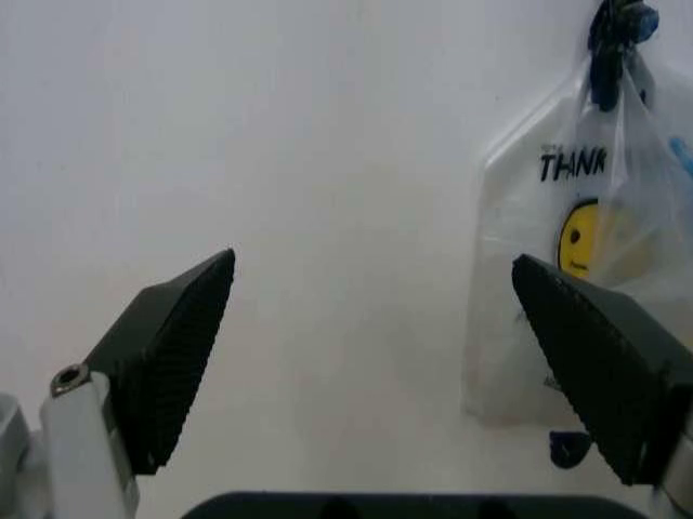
Distance from the point at <393, 223> to the flat printed bag sheet seen at <507, 335>?
Approximately 0.188 meters
Compared to the point at <393, 97>, how much farther from the lens is the point at <179, 469>?
Approximately 0.072 meters
quick q: the point at <217, 412> under 0.3 meters from the cam? (Y/N)
N
Estimate the camera's range to the flat printed bag sheet seen at <507, 335>.
Approximately 0.458 meters
What's the range from the camera to the point at <192, 253>?
Approximately 0.430 meters
How far from the camera would you say the point at <256, 290> is?
Approximately 0.443 meters
Quick one: depth of the point at <54, 297>?
Approximately 0.431 meters
